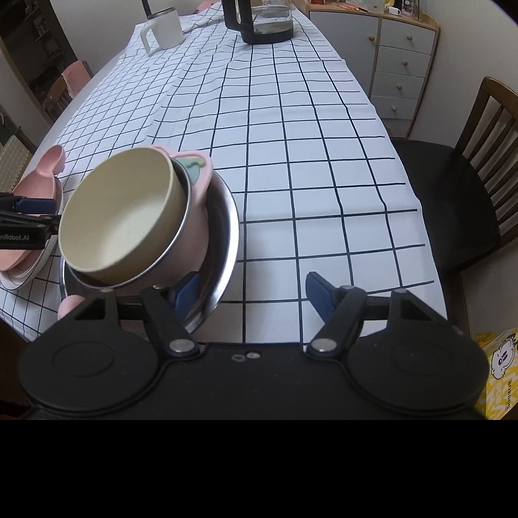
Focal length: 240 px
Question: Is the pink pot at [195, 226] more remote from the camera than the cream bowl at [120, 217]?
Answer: no

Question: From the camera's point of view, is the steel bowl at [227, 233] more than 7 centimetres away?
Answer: yes

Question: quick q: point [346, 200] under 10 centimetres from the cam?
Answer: no

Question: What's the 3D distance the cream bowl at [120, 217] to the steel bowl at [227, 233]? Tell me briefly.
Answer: Approximately 9.3 centimetres.

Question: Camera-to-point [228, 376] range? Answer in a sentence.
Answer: The camera is 4.6 centimetres from point [228, 376].

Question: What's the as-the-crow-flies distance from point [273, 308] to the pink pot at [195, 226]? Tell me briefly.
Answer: About 10.0 centimetres, straight-line.

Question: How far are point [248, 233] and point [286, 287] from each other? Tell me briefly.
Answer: Straight line: 6.4 centimetres.

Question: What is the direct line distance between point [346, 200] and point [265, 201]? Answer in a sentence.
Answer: I'd say 8.4 centimetres.

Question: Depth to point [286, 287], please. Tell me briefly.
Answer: 20.2 centimetres.

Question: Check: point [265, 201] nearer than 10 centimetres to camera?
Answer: no

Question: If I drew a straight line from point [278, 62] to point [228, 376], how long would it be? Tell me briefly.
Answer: Roughly 50.4 centimetres.

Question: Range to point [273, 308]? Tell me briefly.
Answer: Close to 19.4 centimetres.

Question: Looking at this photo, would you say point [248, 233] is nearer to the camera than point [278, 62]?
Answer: yes

